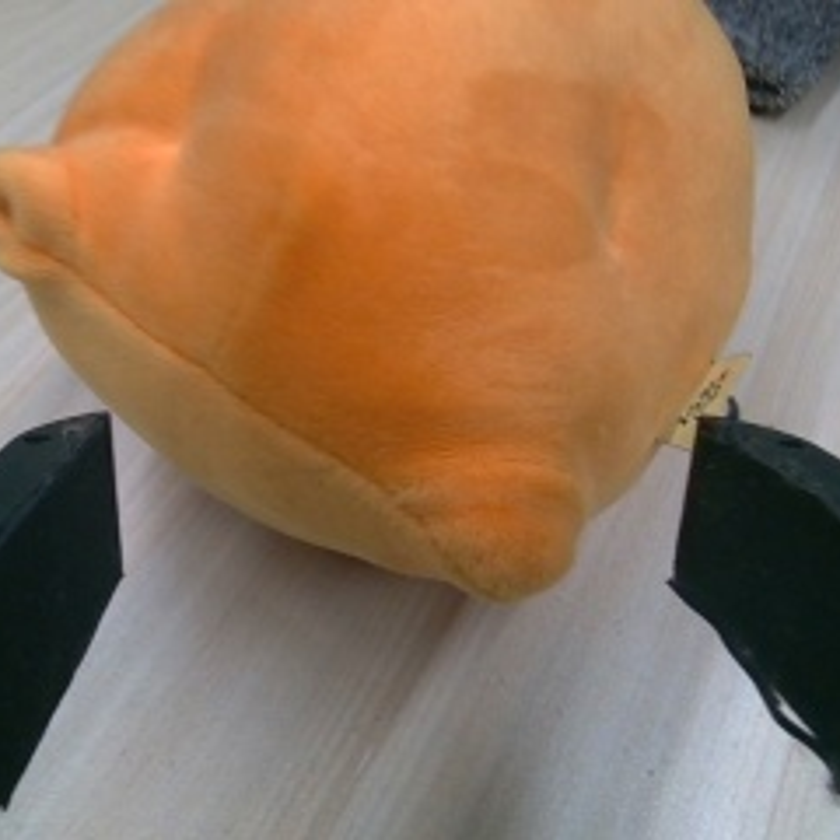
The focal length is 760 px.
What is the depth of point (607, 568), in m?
0.167
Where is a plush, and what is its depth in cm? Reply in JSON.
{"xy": [414, 264], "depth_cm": 10.3}
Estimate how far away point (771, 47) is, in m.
0.252
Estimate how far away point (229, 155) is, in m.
0.108
